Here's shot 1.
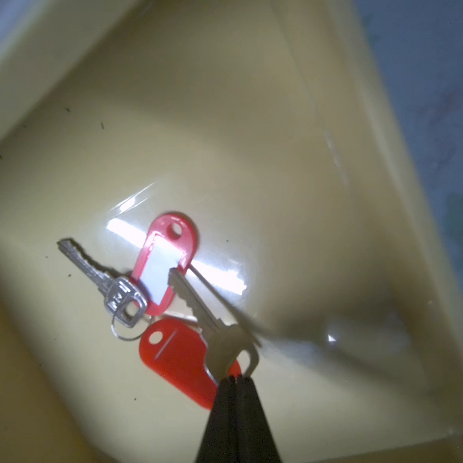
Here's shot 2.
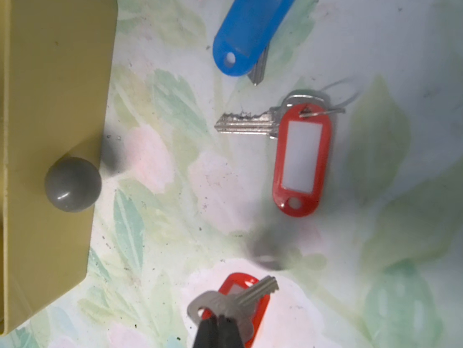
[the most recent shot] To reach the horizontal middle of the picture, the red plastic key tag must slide left.
